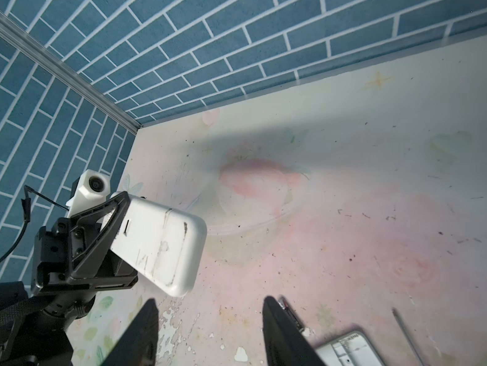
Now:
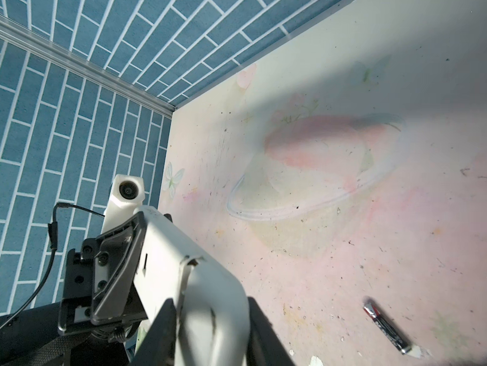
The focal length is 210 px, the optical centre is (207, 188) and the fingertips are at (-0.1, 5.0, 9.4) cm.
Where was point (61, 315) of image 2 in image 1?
[37, 276]
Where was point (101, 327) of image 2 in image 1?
[69, 292]
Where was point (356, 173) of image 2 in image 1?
[281, 204]
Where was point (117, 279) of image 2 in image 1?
[99, 242]
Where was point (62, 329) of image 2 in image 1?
[39, 287]
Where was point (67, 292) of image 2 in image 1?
[44, 257]
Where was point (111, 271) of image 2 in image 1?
[88, 240]
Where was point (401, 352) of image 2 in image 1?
[298, 332]
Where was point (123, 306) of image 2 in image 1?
[98, 268]
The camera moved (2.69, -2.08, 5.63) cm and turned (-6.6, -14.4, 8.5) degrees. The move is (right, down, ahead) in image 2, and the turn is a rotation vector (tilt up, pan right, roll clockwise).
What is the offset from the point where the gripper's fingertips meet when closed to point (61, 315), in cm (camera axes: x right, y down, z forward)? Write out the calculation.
Same point in image 1: (37, 276)
Lens distortion: small
Corrected for the turn = (37, 276) rotated by (6.6, 14.4, -8.5) degrees = (125, 255)
Parallax in x = 125 - 61 = 64 px
Pixels from centre = 125 - 207 = -82 px
Depth = (focal length * move right - pixels from centre * move ahead) / parallax = (210 * 2.69 - (-82) * 5.63) / 64 = (564.9 - (-461.66)) / 64 = 1026.56 / 64 = 16.0 cm
Right of the camera: about -11.2 cm
Down from the camera: about 9.0 cm
From the fingertips = (right, down, depth) - fingertips = (-11.2, 9.0, 16.0) - (-0.1, 5.0, 9.4) = (-11.1, 4.0, 6.6) cm
Between the fingers? no
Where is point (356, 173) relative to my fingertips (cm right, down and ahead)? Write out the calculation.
Same point in image 1: (281, 204)
Lens distortion: small, but non-square pixels can throw off triangulation
Depth by eye: about 25.8 cm
Right of the camera = (x - centre x) * depth / focal length = (356 - 207) * 25.8 / 210 = 18.3 cm
Down from the camera = (y - centre y) * depth / focal length = (173 - 188) * 25.8 / 210 = -1.8 cm
From the fingertips = (right, down, depth) - fingertips = (18.3, -1.8, 25.8) - (-0.1, 5.0, 9.4) = (18.4, -6.8, 16.4) cm
Between the fingers? no
